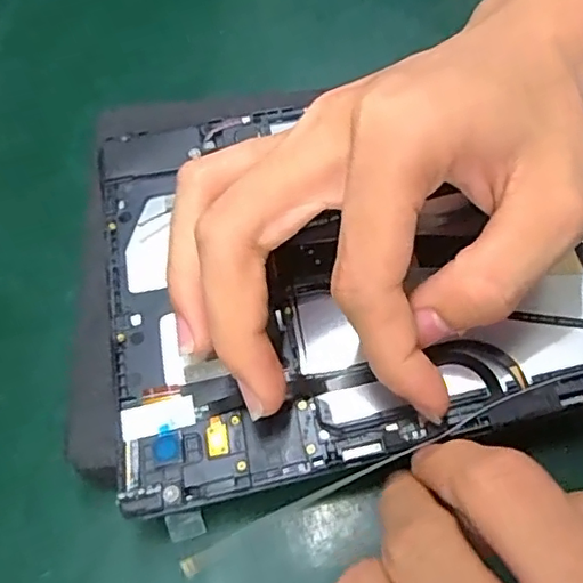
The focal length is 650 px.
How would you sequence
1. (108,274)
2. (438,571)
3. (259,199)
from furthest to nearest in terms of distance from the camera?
1. (108,274)
2. (259,199)
3. (438,571)

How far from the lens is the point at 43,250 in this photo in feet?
0.93

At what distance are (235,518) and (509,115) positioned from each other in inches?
5.72

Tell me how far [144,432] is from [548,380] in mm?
130

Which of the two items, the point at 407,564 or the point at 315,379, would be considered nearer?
the point at 407,564

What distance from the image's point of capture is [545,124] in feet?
0.62

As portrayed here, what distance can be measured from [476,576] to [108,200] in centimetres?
19.1

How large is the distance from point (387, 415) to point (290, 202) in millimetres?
74

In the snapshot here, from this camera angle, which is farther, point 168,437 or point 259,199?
point 168,437

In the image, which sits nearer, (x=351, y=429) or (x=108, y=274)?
(x=351, y=429)

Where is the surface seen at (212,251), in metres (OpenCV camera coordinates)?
(-0.021, -0.011, 0.186)

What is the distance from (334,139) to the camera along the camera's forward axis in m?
0.19

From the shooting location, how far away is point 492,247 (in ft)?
0.61

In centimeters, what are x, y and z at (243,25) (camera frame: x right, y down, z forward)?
(-5.0, -29.7, 73.9)

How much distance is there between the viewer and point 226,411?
212 millimetres

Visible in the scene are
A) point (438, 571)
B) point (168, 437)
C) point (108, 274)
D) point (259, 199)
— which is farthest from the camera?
point (108, 274)

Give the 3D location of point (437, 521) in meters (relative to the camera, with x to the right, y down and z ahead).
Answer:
(0.035, 0.055, 0.152)

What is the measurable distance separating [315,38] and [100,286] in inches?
23.60

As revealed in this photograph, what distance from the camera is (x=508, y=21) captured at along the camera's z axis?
21.5 centimetres

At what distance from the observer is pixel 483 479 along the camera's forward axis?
0.475 ft

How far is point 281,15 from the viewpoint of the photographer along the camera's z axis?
29.38 inches

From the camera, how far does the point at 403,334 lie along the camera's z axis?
18.1cm

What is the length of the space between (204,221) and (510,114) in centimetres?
9.4
